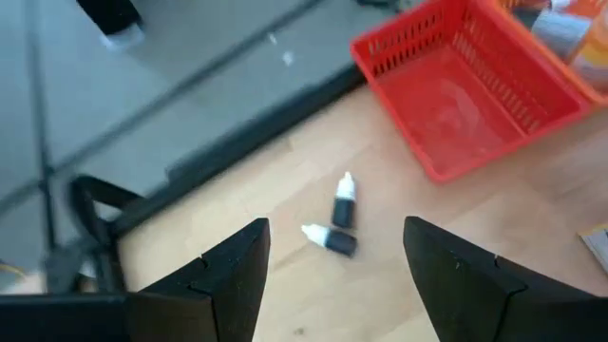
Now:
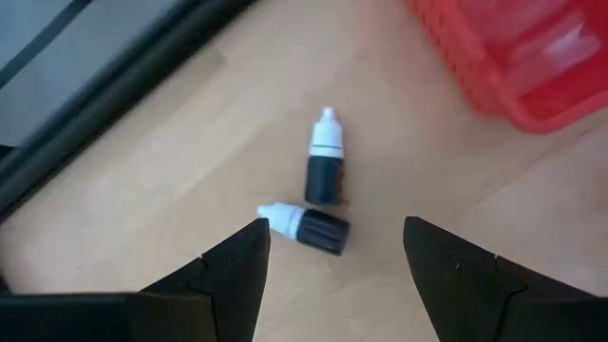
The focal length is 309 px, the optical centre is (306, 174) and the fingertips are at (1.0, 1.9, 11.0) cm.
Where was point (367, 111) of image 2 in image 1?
[370, 177]
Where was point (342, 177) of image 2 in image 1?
[354, 212]
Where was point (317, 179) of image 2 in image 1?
[340, 211]
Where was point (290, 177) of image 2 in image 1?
[322, 212]
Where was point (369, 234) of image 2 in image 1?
[370, 248]
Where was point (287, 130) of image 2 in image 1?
[323, 185]
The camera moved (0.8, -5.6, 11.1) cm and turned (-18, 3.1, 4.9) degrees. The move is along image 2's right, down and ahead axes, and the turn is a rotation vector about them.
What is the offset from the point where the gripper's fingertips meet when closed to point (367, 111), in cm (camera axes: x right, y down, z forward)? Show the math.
In image 1: (370, 177)
Lens distortion: small
Corrected for the turn = (370, 177) rotated by (18, -3.1, -4.9) degrees = (351, 72)
Parallax in y = 72 - 111 = -39 px
Pixels from centre = 72 - 174 = -102 px
Depth = (focal length × move down - pixels from centre × move ahead) / parallax = (309 × (-5.6) - (-102) × 11.1) / (-39) = (-1730.4 - (-1132.2)) / (-39) = -598.2 / (-39) = 15.3 cm
Right of the camera = (x - centre x) × depth / focal length = (367 - 306) × 15.3 / 309 = 3.0 cm
Down from the camera = (y - centre y) × depth / focal length = (111 - 174) × 15.3 / 309 = -3.1 cm
From the fingertips = (right, down, depth) - fingertips = (3.0, -3.1, 15.3) - (1.0, 1.9, 11.0) = (2.0, -5.0, 4.3) cm
If I closed now, would that point be between the fingertips? no
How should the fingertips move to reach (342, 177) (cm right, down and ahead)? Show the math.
In image 1: (354, 212)
Lens distortion: small
Corrected for the turn = (354, 212) rotated by (18, -3.1, -4.9) degrees = (336, 111)
Parallax in y = 111 - 177 = -66 px
Pixels from centre = 111 - 174 = -63 px
Depth = (focal length × move down - pixels from centre × move ahead) / parallax = (309 × (-5.6) - (-63) × 11.1) / (-66) = (-1730.4 - (-699.3)) / (-66) = -1031.1 / (-66) = 15.6 cm
Right of the camera = (x - centre x) × depth / focal length = (342 - 306) × 15.6 / 309 = 1.8 cm
Down from the camera = (y - centre y) × depth / focal length = (177 - 174) × 15.6 / 309 = 0.2 cm
From the fingertips = (right, down, depth) - fingertips = (1.8, 0.2, 15.6) - (1.0, 1.9, 11.0) = (0.8, -1.7, 4.6) cm
If I closed now, would that point be between the fingertips? no
